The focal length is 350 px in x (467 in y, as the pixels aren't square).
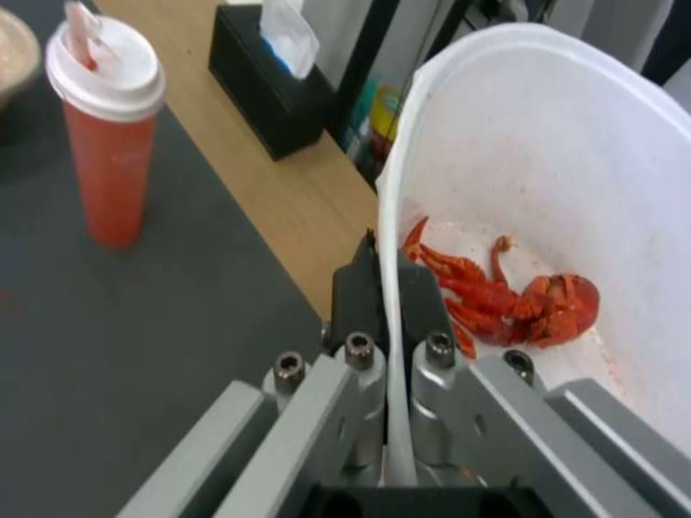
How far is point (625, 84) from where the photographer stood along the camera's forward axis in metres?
0.174

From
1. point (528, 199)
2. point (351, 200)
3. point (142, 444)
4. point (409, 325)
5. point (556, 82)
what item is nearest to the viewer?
point (409, 325)

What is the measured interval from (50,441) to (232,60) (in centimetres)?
48.1

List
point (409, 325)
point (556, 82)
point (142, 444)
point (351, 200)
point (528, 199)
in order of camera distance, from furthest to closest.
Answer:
1. point (351, 200)
2. point (142, 444)
3. point (528, 199)
4. point (556, 82)
5. point (409, 325)

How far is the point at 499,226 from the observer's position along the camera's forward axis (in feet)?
0.722

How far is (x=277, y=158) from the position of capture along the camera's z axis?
2.052ft

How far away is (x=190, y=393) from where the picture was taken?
1.299 feet

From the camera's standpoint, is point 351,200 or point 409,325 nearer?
point 409,325

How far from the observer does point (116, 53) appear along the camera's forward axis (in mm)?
310

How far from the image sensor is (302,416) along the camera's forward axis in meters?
0.070

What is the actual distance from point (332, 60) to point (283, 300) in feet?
1.775

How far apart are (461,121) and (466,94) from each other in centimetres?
1.1

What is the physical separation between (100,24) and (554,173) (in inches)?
14.52

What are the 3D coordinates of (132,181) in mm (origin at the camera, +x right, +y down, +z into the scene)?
(-226, -61, 370)

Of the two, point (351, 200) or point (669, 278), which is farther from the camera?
point (351, 200)

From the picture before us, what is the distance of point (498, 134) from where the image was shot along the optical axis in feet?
0.631

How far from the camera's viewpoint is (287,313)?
495mm

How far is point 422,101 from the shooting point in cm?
13.2

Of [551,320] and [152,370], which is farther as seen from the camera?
[152,370]

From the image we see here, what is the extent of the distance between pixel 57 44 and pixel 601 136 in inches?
15.92

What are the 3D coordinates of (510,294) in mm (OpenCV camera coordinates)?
(91, 15, 192)

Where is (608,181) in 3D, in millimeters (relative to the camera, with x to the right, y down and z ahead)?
(147, -32, 194)

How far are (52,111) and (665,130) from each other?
0.639m
